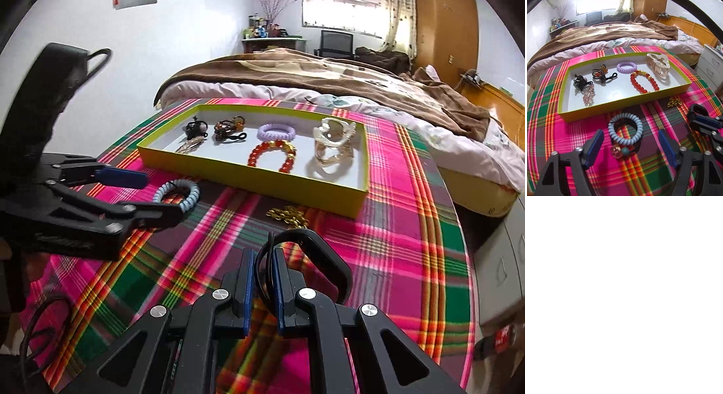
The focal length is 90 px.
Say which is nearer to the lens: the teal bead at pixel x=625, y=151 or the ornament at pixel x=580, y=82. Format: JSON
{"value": "teal bead"}

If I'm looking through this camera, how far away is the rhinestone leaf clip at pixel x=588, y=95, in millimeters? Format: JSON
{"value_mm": 180}

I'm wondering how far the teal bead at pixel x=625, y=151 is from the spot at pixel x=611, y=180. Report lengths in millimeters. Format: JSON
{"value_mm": 53}

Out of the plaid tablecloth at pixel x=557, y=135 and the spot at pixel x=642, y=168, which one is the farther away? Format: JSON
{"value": "plaid tablecloth at pixel x=557, y=135"}

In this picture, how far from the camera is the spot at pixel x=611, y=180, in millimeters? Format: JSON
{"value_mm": 91}

